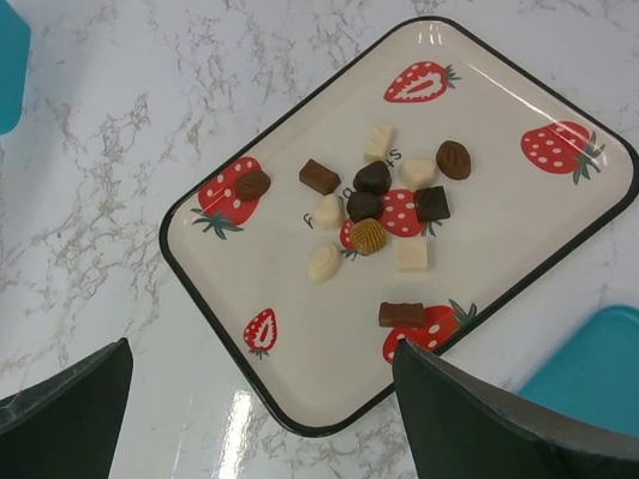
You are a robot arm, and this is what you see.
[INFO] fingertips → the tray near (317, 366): 25.0 cm
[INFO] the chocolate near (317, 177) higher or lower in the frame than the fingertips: Higher
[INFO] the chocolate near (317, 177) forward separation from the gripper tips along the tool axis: 27.6 cm
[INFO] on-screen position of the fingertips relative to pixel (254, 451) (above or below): Above
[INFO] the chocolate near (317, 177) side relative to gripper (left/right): Right
